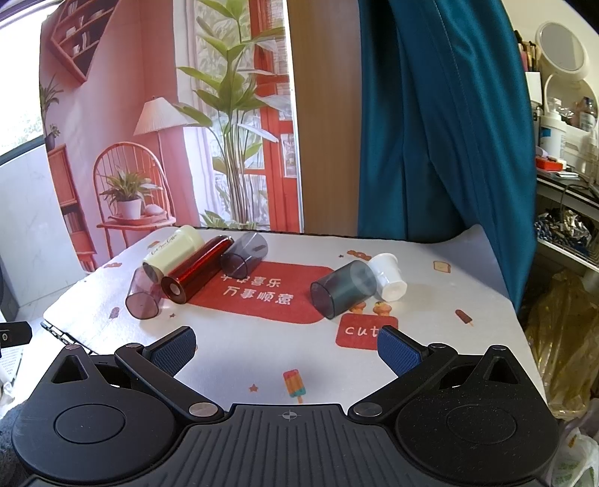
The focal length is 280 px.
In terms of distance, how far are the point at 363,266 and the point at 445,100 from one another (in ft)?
1.07

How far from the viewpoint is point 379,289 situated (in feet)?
1.47

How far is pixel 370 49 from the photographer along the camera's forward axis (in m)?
0.44

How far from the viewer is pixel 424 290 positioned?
480 millimetres

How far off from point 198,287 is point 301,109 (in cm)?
59.6

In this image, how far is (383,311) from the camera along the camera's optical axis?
1.459 ft

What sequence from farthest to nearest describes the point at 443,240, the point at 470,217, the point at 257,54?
the point at 257,54 → the point at 443,240 → the point at 470,217

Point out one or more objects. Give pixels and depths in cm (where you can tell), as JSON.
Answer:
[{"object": "teal curtain", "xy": [442, 124], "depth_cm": 40.3}, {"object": "dark red tumbler", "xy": [198, 269], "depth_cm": 52.8}, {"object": "pale green cup", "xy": [173, 252], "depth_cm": 56.0}, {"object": "patterned table mat", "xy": [232, 356], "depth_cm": 38.6}, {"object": "clear grey cup", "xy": [243, 255]}, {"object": "dark grey-green cup", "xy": [343, 289], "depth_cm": 42.5}]

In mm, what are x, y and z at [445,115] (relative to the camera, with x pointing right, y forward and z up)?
(271, 384, 255)

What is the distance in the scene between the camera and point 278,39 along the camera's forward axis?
662 millimetres

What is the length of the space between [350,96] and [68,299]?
84.3 cm

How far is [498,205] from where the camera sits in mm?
369

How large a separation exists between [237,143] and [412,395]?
92.5cm

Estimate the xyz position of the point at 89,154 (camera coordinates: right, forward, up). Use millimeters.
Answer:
(-860, 908, 460)

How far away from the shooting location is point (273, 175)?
89.9cm

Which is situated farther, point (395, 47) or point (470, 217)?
point (470, 217)

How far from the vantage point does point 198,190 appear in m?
0.96
